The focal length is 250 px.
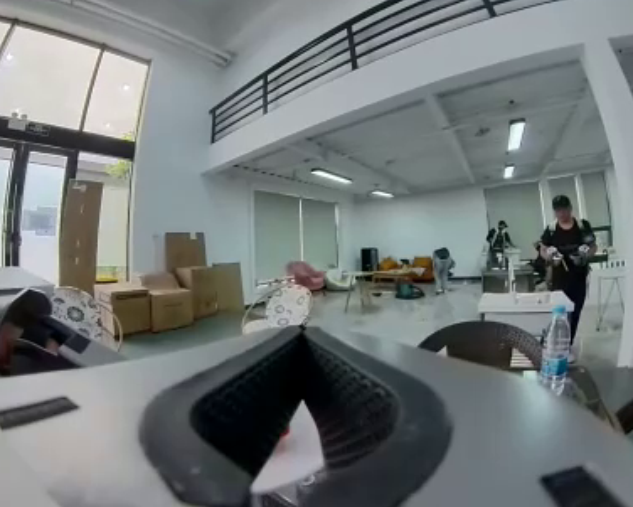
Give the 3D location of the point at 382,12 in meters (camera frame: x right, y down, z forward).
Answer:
(0.727, -2.431, 1.849)

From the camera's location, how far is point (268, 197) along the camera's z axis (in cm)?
486.3

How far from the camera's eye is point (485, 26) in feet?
4.049

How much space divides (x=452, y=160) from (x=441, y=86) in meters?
2.598

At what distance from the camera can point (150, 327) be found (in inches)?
98.60

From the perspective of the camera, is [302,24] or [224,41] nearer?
[302,24]

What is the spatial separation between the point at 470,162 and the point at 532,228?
2.228 meters

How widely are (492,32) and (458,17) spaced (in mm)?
493

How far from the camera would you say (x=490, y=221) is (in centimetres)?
502.4

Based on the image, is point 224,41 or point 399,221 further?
point 399,221

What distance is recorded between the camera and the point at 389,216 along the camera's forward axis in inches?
246.25

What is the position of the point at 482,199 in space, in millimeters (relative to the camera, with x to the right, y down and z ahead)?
(3700, -1063, 5011)

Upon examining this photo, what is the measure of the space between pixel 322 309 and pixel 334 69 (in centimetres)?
365.2

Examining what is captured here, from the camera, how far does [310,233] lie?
18.991ft

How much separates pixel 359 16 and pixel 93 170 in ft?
12.988

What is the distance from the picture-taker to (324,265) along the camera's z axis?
6.156 metres

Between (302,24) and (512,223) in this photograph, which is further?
(512,223)

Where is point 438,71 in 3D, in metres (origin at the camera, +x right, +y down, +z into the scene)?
(0.982, -1.372, 1.549)

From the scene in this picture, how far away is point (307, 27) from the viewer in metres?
2.487

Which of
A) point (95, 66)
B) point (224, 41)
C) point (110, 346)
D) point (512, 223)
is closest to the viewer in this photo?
point (110, 346)

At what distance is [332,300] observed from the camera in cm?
493.2

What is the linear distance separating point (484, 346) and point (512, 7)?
254.2 cm

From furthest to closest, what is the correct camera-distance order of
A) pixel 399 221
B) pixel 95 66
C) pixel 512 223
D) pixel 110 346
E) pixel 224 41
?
pixel 399 221
pixel 512 223
pixel 224 41
pixel 95 66
pixel 110 346
